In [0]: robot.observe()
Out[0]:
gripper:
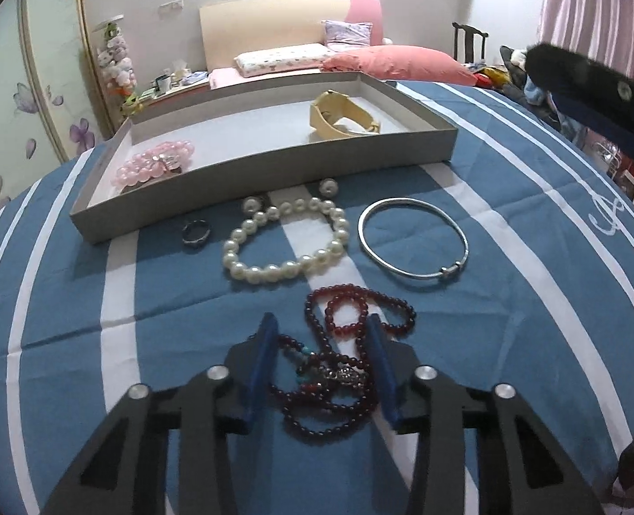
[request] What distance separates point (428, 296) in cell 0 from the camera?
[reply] 0.137 m
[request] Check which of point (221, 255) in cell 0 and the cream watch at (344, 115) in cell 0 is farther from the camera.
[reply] the cream watch at (344, 115) in cell 0
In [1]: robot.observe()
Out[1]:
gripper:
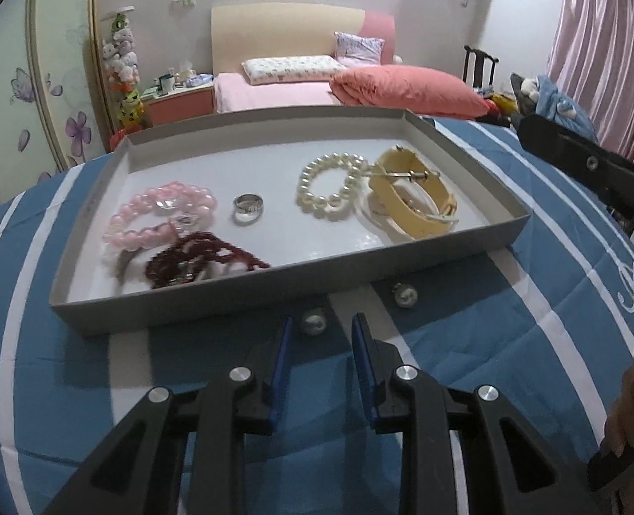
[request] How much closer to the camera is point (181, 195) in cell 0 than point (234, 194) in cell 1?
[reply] 0.036 m
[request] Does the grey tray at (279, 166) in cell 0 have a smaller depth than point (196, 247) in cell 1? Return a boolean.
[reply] false
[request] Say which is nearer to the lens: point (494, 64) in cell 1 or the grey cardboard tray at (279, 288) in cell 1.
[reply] the grey cardboard tray at (279, 288) in cell 1
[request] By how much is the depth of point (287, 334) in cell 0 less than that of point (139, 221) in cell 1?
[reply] 0.051 m
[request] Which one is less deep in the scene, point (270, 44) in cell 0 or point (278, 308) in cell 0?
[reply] point (278, 308) in cell 0
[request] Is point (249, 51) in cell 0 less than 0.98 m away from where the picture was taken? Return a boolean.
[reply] false
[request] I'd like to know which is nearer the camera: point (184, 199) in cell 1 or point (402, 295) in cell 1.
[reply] point (402, 295) in cell 1
